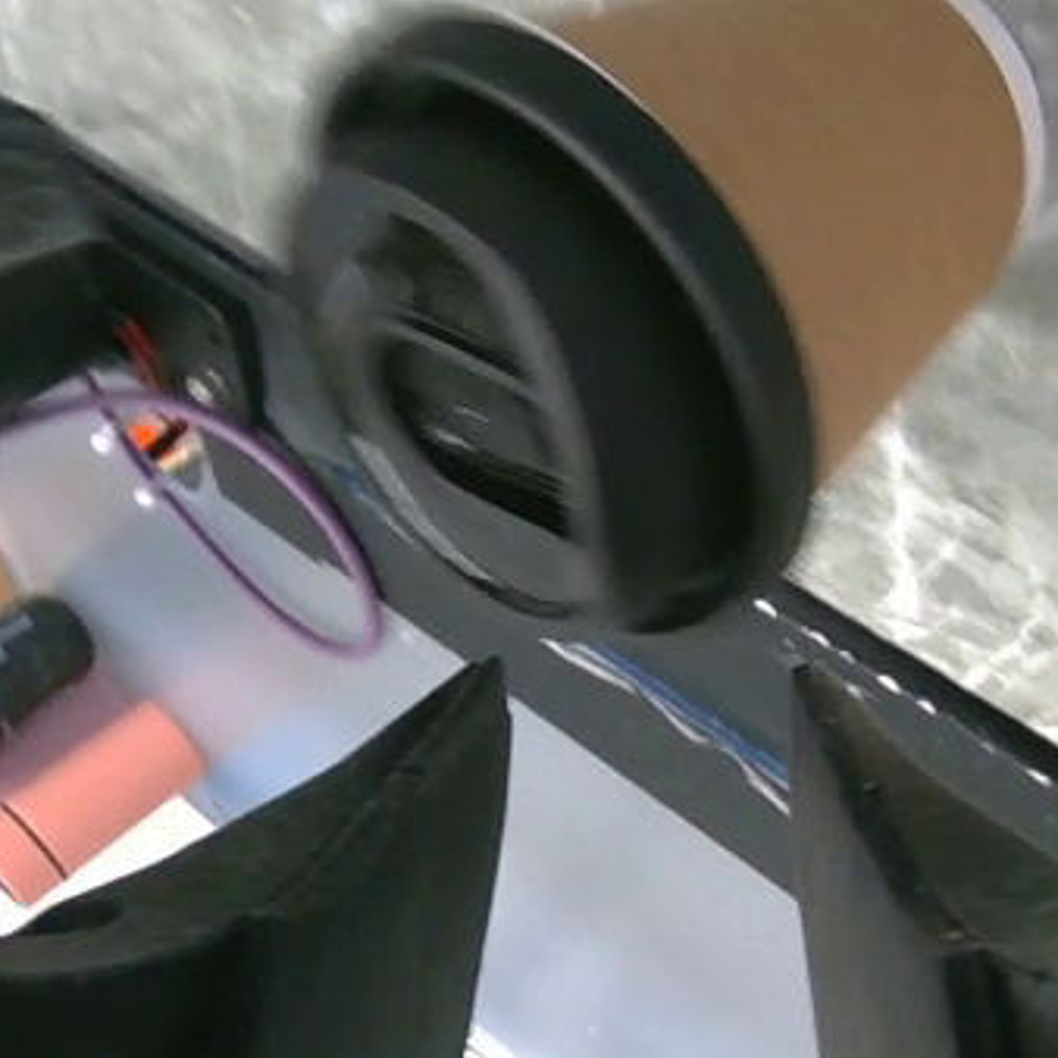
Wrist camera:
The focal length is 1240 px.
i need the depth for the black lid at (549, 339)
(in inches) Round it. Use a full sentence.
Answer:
The black lid at (549, 339) appears at a camera distance of 5 inches.
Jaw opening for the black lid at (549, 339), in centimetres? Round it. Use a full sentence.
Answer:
The real-world width of the black lid at (549, 339) is close to 8 centimetres.
